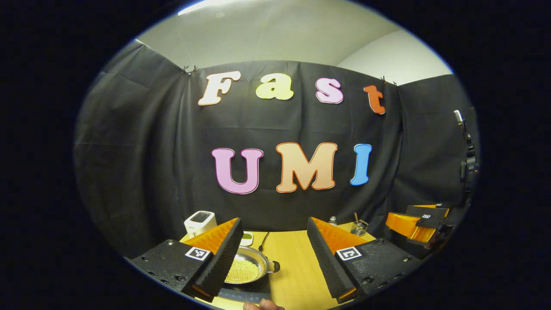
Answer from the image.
Operator: How far into the scene is the point at [338, 250], counting from the camera?
Robot: roughly 0.063 m
Operator: Depth reading at the bench at [297, 258]?
Robot: roughly 0.487 m
Operator: closest to cam between the point at [258, 191] and the point at [206, 246]?
Robot: the point at [206, 246]
Operator: What's the length of the vector from the point at [357, 185] to the bench at [297, 258]?
Robot: roughly 0.584 m
Operator: How far apart are the point at [206, 246] and the point at [202, 240] in real space, point to point?
Robot: roughly 0.009 m
Operator: What's the camera depth reading for the point at [357, 185]?
Robot: roughly 0.728 m
